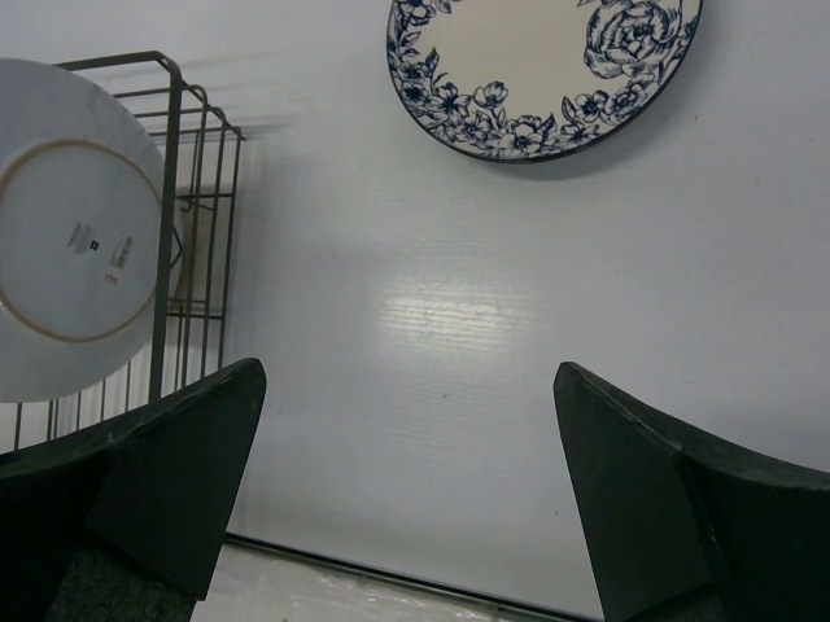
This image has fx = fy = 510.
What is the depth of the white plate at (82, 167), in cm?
33.1
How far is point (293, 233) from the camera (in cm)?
44.1
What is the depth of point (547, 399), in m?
0.358
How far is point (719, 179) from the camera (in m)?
0.336
